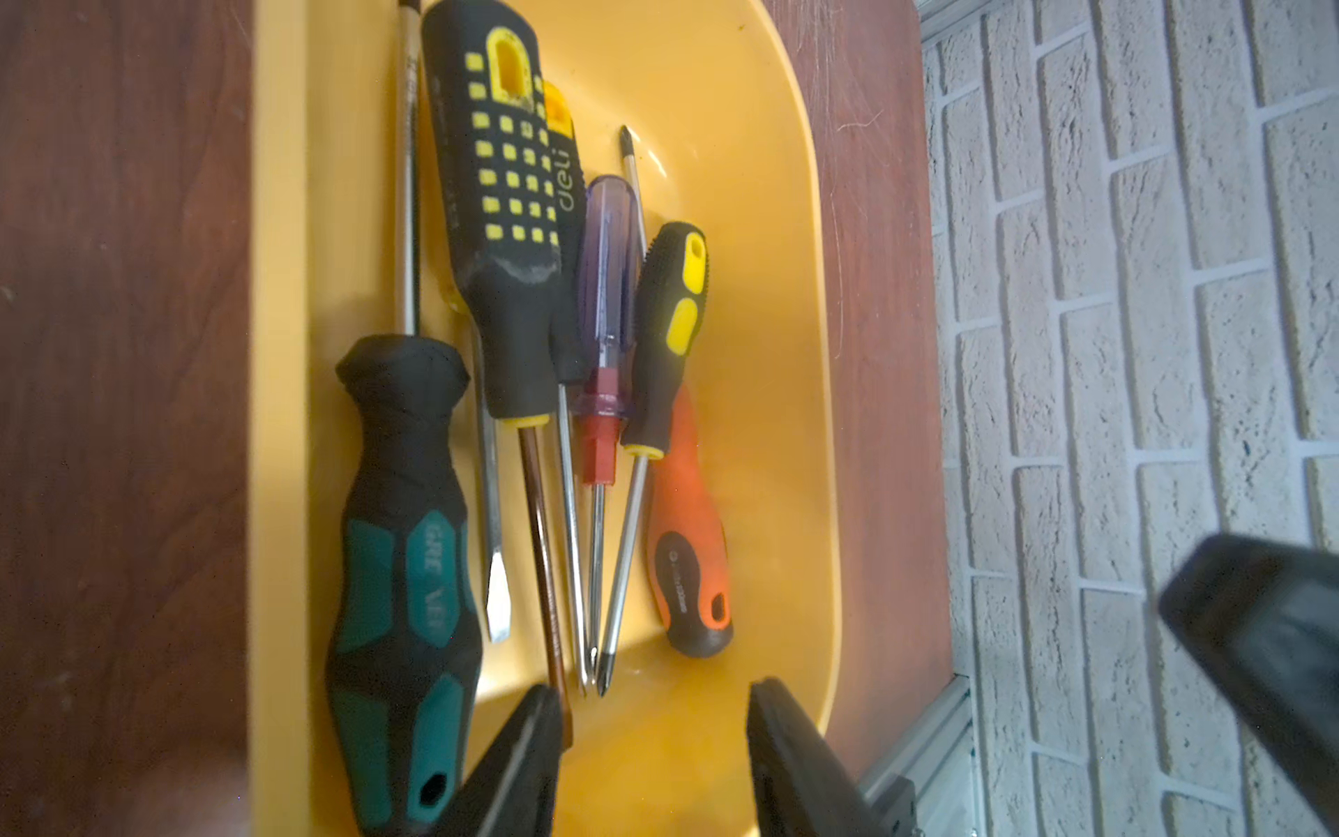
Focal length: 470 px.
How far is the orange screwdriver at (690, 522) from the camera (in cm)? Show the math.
Physical span ≈ 2.7 cm
Edges: (647, 527), (720, 520)
Apparent span = √((720 − 647)² + (527 − 520)²) = 73 px
Distance from the camera = focal length × physical span / apparent span = 470 × 2.7 / 73 = 17.4 cm
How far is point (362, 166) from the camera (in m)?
0.124
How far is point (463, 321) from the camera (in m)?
0.140
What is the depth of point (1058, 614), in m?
0.463
